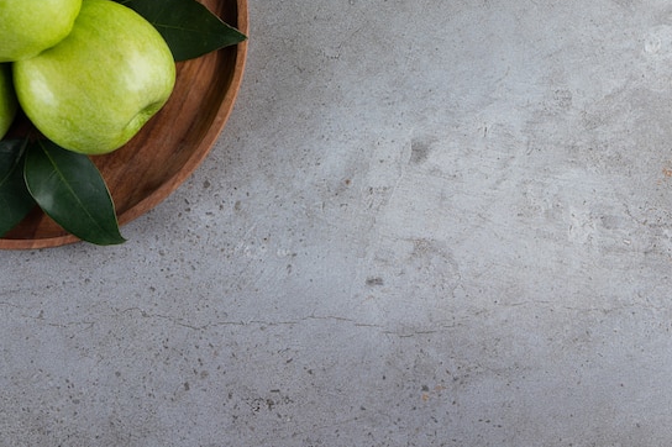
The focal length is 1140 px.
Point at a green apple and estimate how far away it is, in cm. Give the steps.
Position in the image: (98, 79)
Edge pixels: (36, 127), (158, 32)
Span in pixels = sqrt((158 - 36)**2 + (127 - 32)**2) = 155 px
Real span ~ 7.6 cm
Depth = focal length * real span / span in pixels = 1140 * 7.6 / 155 = 55.9 cm
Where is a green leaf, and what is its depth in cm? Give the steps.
Position in the image: (185, 24)
Edge pixels: (129, 1), (236, 43)
Span in pixels = sqrt((236 - 129)**2 + (43 - 1)**2) = 115 px
Real span ~ 6.1 cm
Depth = focal length * real span / span in pixels = 1140 * 6.1 / 115 = 60.5 cm
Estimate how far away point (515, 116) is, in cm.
68.6
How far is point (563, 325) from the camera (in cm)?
68.1
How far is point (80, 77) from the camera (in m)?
0.552
